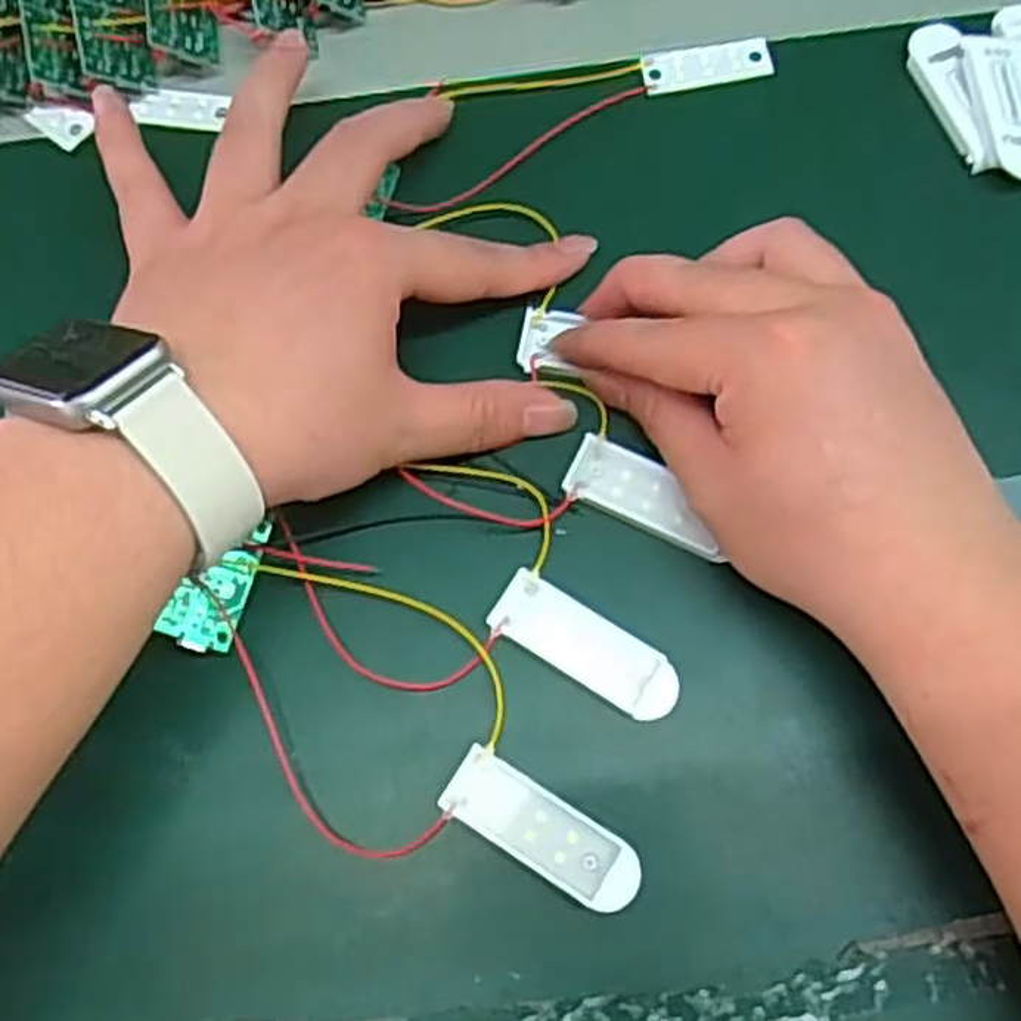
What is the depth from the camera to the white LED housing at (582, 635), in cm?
30.0
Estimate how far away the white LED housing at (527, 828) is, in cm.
28.4
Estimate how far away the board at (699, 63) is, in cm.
37.0
